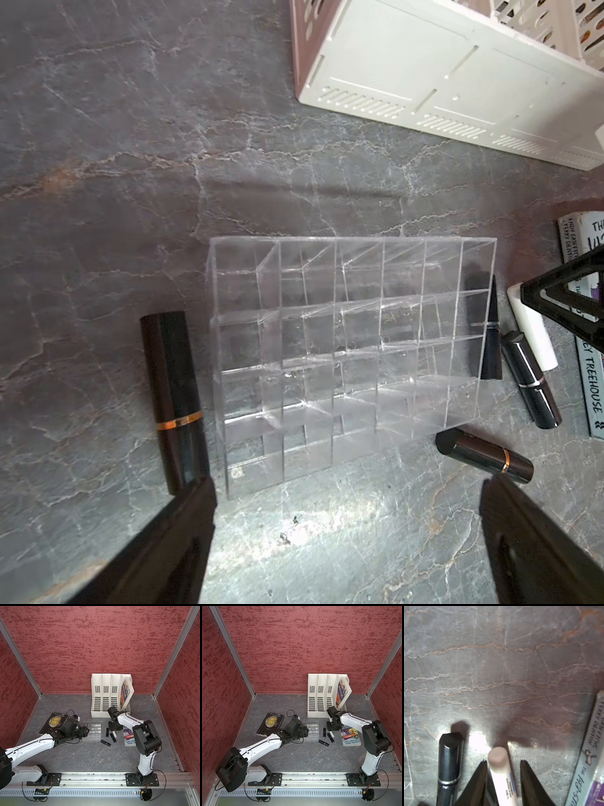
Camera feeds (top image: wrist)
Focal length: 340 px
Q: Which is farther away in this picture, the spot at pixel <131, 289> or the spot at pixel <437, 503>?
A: spot at pixel <437, 503>
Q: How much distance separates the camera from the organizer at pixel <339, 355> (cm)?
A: 21.1
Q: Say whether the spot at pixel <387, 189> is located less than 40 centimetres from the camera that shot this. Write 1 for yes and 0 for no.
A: 1
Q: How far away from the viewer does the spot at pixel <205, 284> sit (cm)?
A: 19.4
